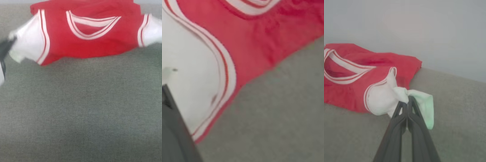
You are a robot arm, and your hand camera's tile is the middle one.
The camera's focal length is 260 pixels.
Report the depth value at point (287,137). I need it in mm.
288 mm
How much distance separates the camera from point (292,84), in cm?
32.4 cm
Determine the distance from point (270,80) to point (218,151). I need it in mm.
101 mm
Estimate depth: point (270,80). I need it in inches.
12.3 in
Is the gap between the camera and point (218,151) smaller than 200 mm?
no
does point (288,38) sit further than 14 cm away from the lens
yes
